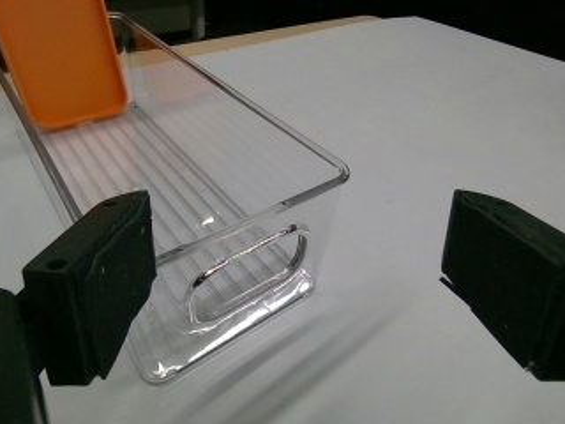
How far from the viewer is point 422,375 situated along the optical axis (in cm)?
17.0

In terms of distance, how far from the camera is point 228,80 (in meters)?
0.393

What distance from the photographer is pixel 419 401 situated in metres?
0.161

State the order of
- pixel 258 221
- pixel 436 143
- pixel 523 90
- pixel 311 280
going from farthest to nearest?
1. pixel 523 90
2. pixel 436 143
3. pixel 311 280
4. pixel 258 221

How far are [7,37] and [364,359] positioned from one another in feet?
0.986

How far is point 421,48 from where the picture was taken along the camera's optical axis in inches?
20.80

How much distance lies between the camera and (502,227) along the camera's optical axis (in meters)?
0.081

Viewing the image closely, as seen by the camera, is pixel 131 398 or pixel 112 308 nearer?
pixel 112 308

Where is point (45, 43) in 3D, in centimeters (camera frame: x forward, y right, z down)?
(26.6, -16.9, -12.0)

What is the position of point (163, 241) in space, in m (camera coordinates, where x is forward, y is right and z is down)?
(0.213, -0.067, 0.016)

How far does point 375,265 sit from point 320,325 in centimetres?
5.3

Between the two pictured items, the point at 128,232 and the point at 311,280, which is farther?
the point at 311,280

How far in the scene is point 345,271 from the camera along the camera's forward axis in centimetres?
21.1

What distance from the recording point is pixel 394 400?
0.160 m

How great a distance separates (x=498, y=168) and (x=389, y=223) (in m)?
0.130

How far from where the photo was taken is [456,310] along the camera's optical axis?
0.651ft

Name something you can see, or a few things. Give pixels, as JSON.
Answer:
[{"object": "tray", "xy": [290, 189]}]

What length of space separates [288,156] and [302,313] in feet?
0.252
